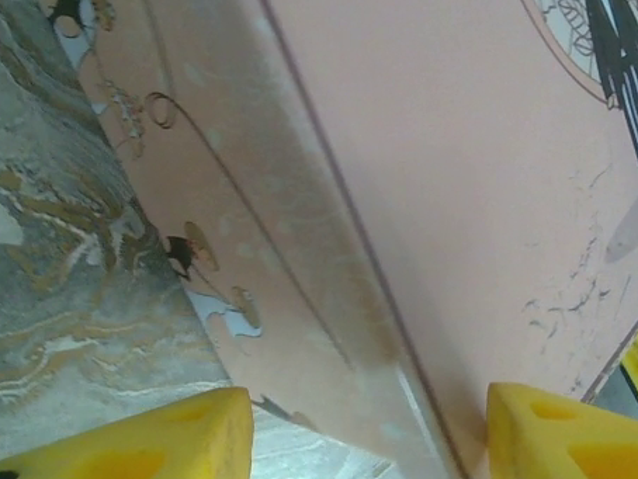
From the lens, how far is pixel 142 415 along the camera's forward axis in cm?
8.1

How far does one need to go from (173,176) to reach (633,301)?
11.3 cm

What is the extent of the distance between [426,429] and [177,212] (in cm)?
7.4

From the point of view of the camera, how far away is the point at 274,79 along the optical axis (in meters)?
0.078

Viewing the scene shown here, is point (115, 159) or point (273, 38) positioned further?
point (115, 159)

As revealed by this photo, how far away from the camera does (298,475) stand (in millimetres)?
177

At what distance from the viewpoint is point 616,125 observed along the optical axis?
0.129m

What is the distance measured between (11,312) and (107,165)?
42mm

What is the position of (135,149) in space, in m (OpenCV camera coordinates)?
(-0.043, -0.021, 0.131)

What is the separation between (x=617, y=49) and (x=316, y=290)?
3.96 inches

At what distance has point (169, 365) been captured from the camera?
154 mm

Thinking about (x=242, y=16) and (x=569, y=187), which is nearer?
(x=242, y=16)

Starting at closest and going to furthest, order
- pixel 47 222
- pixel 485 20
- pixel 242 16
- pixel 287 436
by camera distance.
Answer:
pixel 242 16 → pixel 485 20 → pixel 47 222 → pixel 287 436

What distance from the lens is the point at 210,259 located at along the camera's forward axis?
0.129 meters

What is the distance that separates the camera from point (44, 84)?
13.8 centimetres

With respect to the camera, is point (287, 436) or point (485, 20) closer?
point (485, 20)

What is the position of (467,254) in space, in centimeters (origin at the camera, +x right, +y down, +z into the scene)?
(2.6, 0.3, 9.7)

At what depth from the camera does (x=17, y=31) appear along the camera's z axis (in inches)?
5.29

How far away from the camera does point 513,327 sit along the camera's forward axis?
103 millimetres

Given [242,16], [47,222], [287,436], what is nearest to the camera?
[242,16]

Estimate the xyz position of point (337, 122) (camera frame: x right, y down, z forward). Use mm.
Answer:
(3, -17, 82)

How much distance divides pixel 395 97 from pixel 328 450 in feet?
0.437

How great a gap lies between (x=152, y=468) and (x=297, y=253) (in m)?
0.040
